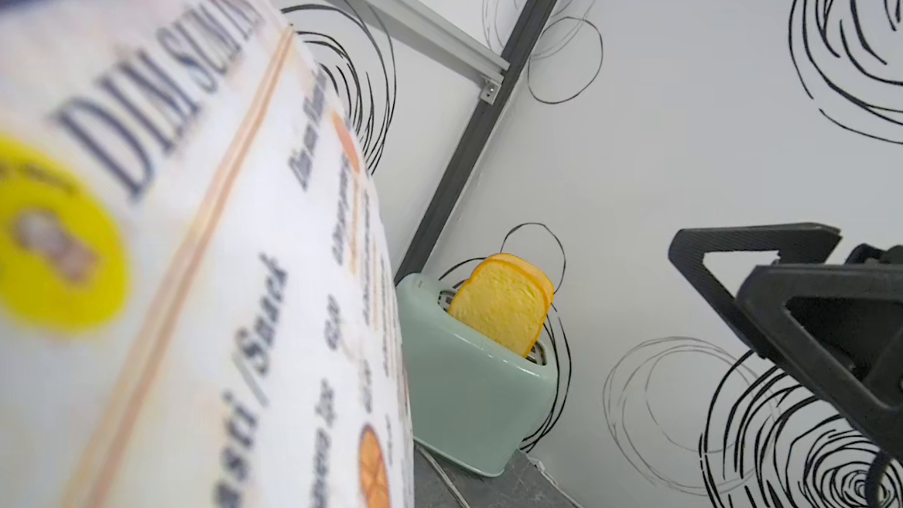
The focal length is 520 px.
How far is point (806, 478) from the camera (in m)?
0.61
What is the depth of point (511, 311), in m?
0.61
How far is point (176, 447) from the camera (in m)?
0.05
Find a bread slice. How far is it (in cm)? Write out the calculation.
Location: (501, 303)
Edges: (469, 277), (544, 320)
Span in the image = sqrt((544 - 469)**2 + (320 - 277)**2) = 86 px
Actual span ~ 10.1 cm
Depth = focal length * actual span / span in the image = 520 * 10.1 / 86 = 61.1 cm
